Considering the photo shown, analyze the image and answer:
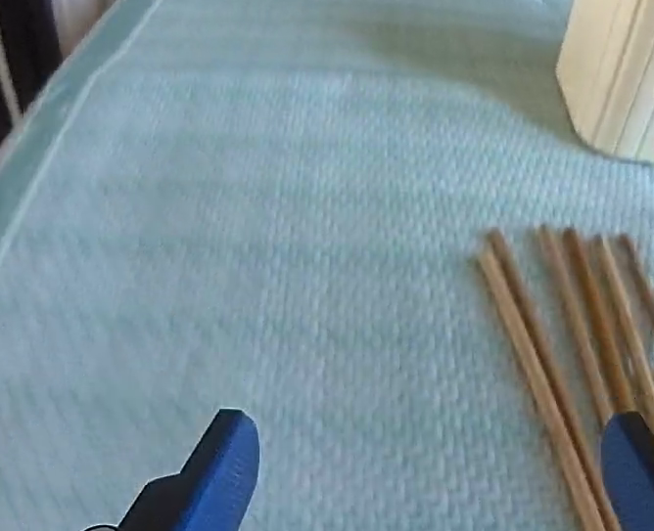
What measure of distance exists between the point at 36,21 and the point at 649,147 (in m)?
0.776

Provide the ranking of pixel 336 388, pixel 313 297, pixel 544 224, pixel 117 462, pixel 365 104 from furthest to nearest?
pixel 365 104 → pixel 544 224 → pixel 313 297 → pixel 336 388 → pixel 117 462

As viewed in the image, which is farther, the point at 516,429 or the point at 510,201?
the point at 510,201

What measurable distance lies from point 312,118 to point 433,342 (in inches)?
6.96

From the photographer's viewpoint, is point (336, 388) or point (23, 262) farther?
point (23, 262)

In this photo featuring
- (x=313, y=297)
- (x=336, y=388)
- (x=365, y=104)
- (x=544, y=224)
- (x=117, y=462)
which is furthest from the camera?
(x=365, y=104)

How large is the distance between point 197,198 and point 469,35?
27.4cm

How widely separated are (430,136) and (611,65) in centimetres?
11.9

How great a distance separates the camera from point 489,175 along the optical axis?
33.3 centimetres

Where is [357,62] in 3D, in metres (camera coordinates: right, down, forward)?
(0.019, -0.146, 0.419)

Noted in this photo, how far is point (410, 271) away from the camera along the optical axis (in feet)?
0.931

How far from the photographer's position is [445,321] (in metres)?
0.263

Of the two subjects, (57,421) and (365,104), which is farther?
(365,104)

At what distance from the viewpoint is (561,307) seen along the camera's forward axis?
0.267 meters

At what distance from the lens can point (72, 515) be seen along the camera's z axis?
0.200 metres

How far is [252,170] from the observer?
0.333 metres

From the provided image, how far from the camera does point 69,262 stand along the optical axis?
0.937ft

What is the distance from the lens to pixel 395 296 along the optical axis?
0.273 meters

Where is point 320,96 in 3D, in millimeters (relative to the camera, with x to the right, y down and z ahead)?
(-6, -109, 382)

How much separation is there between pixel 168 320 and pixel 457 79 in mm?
264

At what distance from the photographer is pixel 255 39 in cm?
44.3

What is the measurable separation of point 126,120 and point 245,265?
5.99 inches

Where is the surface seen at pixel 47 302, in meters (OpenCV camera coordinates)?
(-0.135, 0.017, 0.268)
